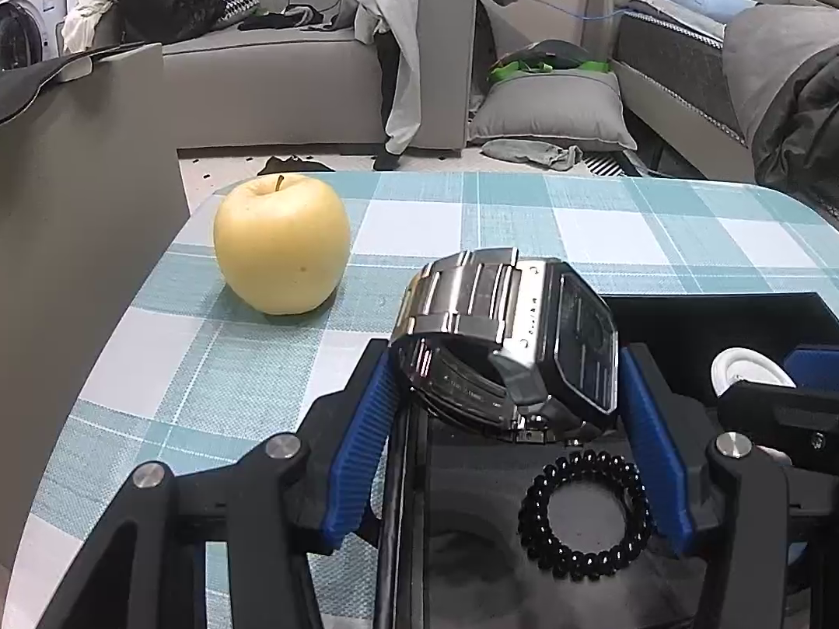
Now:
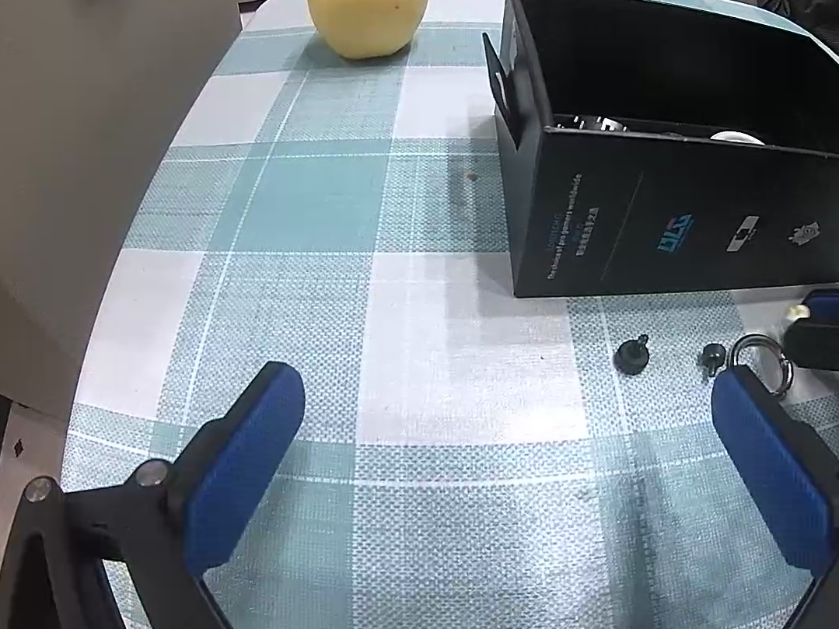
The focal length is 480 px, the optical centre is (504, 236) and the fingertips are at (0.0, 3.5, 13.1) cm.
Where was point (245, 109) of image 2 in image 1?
[151, 366]
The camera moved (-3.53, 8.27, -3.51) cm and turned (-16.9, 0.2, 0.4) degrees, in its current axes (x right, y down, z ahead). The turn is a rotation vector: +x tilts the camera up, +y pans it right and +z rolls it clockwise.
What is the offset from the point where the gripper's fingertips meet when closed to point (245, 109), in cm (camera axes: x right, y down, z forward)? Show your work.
Same point in image 1: (151, 366)
Lens distortion: too large to triangulate
Depth ≈ 23.7 cm
Right of the camera ≈ -14.8 cm
Down from the camera ≈ -7.2 cm
Offset = (right, down, depth) − fingertips = (-14.8, -7.2, 23.7) − (0.0, 3.5, 13.1) = (-14.8, -10.7, 10.6) cm
Is that point where the fingertips would close? no
